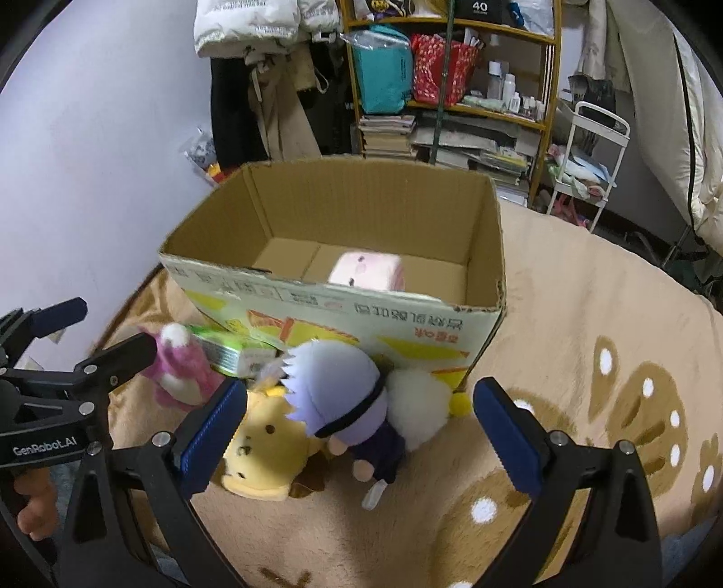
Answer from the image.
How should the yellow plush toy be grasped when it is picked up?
Gently, around its body.
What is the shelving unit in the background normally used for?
It is normally used for storing and organizing household items.
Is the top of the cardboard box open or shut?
The top of the cardboard box is open.
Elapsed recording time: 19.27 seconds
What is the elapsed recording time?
The elapsed recording time is 19.27 seconds.
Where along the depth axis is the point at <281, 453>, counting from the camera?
15.6 centimeters from the camera.
